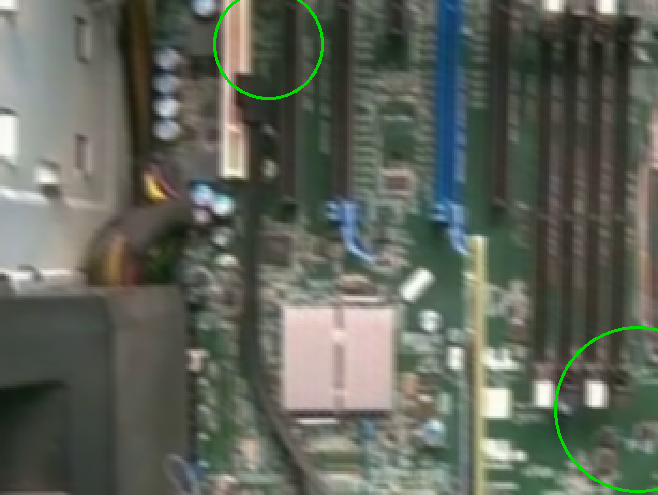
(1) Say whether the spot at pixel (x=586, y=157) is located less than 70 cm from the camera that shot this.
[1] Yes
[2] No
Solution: 1
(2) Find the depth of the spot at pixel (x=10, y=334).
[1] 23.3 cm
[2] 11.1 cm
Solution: 1
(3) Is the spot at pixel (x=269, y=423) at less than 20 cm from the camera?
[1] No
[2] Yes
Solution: 1
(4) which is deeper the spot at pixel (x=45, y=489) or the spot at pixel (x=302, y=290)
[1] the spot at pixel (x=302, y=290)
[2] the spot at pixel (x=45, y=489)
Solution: 1
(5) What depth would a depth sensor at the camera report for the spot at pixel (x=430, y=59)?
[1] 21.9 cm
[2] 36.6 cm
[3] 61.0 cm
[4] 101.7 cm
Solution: 2
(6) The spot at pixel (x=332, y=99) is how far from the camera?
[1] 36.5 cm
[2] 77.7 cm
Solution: 1
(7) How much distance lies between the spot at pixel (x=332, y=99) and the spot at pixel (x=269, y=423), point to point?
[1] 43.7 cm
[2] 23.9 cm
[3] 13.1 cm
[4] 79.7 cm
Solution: 3
